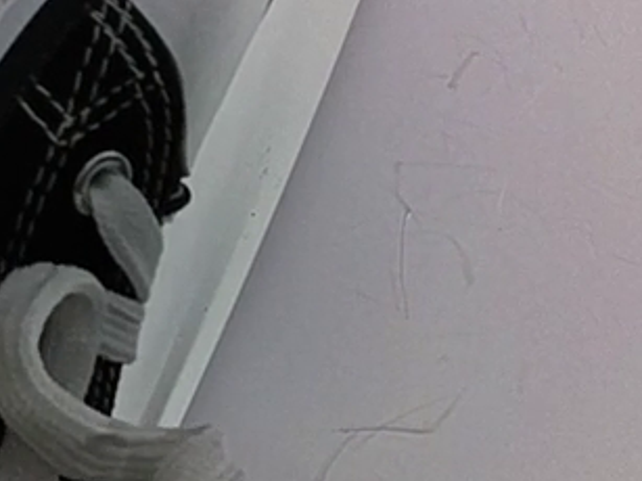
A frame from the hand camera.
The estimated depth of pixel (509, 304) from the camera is 63.8 cm.
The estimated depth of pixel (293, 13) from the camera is 36.0 cm.
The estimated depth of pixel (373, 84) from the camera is 63.1 cm.
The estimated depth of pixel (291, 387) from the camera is 63.4 cm.
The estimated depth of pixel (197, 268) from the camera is 39.1 cm.
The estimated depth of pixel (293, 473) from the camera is 63.8 cm.
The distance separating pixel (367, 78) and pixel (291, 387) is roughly 28.5 cm.
